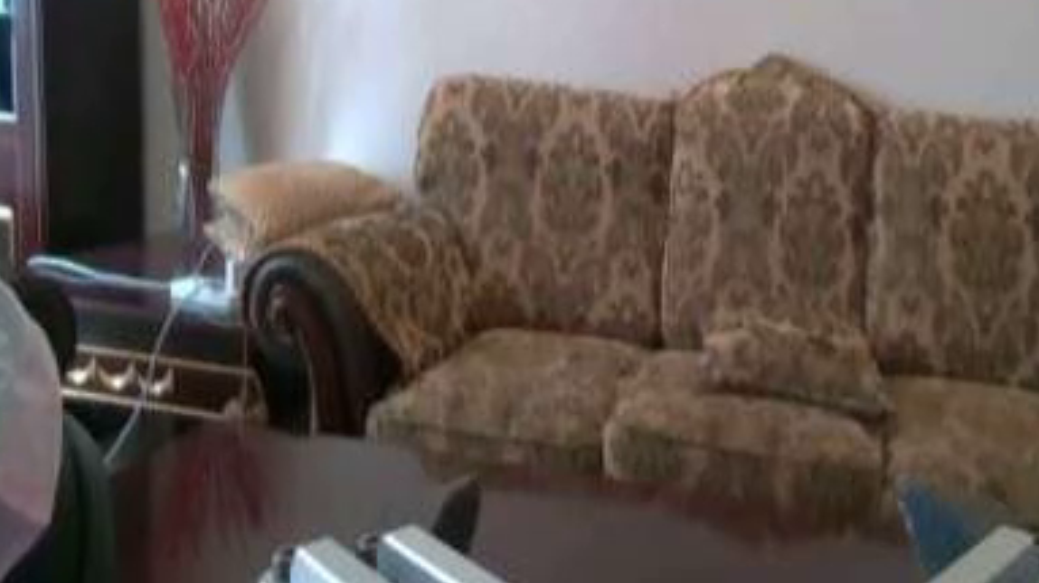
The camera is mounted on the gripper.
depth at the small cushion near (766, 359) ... 194.9 centimeters.
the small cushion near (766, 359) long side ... 38.9 centimeters.
